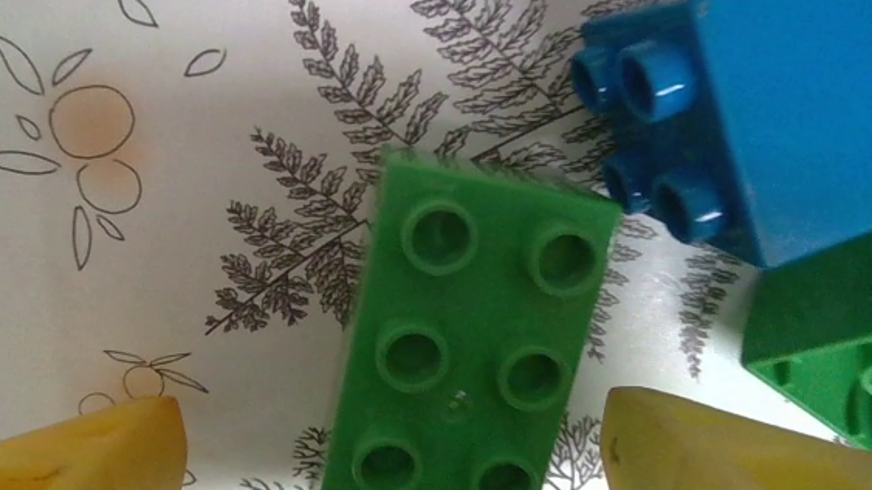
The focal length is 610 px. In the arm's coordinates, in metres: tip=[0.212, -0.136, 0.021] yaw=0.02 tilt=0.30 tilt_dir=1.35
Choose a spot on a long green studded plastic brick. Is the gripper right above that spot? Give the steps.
Long green studded plastic brick: pixel (462, 371)
Going straight down, the gripper lands at: (393, 421)
Offset right in the image ≈ 0.008 m
Offset up in the image ≈ 0.013 m
Image right, in the arm's axes = (cos(yaw), sin(yaw)) = (cos(0.02), sin(0.02)) = (1.000, 0.020)
Image up, in the arm's axes = (-sin(yaw), cos(yaw)) = (-0.020, 1.000)
Move = offset right · image right + offset up · image up = 0.008 · (1.000, 0.020) + 0.013 · (-0.020, 1.000) = (0.008, 0.013) m
Goal = tip + move = (0.212, -0.136) + (0.008, 0.013) = (0.220, -0.123) m
Length of the move = √(0.008² + 0.013²) = 0.015 m
Lined up (within 0.02 m)? 0.015 < 0.02, so yes
